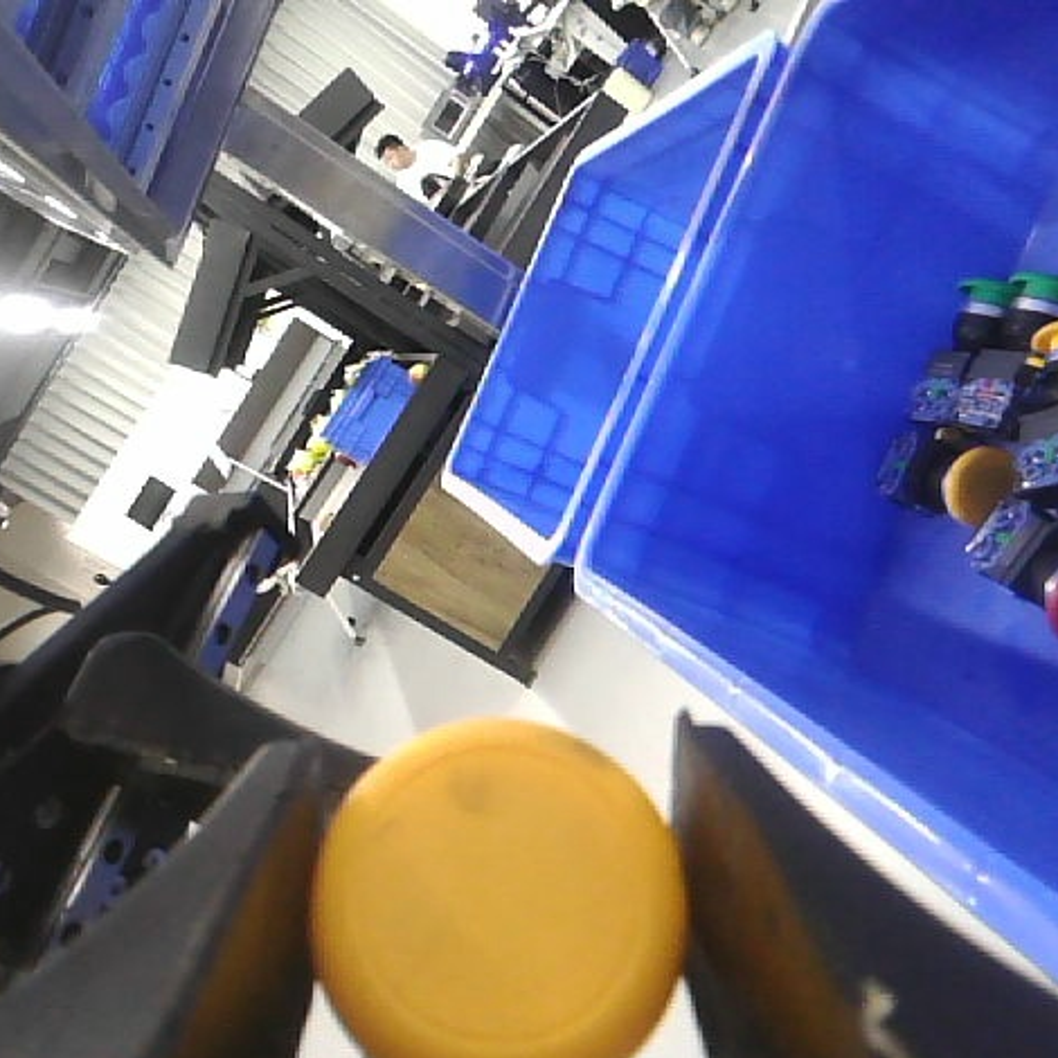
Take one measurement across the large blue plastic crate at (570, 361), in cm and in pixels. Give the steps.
True size ≈ 30.6 cm
Edge pixels: (500, 529), (695, 79)
Size in pixels = √((695 - 500)² + (529 - 79)²) = 490 px
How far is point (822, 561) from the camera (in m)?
0.58
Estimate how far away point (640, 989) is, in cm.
9.1
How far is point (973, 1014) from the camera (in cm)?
6.6
